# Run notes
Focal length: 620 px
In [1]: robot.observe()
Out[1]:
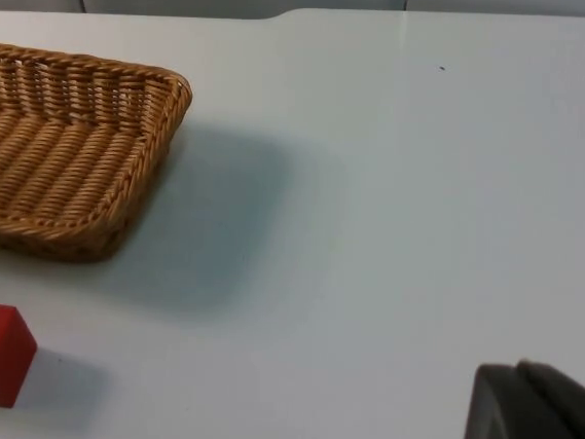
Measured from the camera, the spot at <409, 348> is forty-five centimetres away.
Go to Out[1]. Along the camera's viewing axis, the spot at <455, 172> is fifty-seven centimetres out.
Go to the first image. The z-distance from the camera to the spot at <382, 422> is forty-one centimetres.
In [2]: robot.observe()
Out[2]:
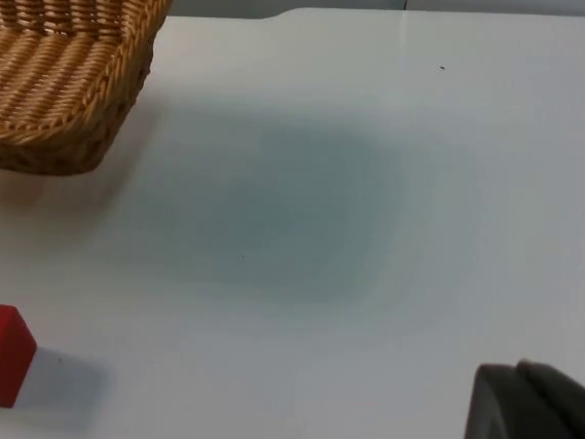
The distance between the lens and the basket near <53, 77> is fifty-three centimetres.
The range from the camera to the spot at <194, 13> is eighty-two centimetres.
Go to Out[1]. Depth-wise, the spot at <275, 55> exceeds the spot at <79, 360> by twenty-six centimetres.
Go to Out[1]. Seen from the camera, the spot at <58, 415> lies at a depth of forty-one centimetres.
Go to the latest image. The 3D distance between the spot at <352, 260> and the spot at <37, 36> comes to thirty-five centimetres.
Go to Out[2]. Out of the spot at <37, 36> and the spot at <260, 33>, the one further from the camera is the spot at <260, 33>.
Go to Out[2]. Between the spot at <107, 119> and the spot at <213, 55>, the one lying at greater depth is the spot at <213, 55>.
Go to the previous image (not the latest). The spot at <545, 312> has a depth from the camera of forty-seven centimetres.
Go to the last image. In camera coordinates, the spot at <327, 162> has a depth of fifty-eight centimetres.
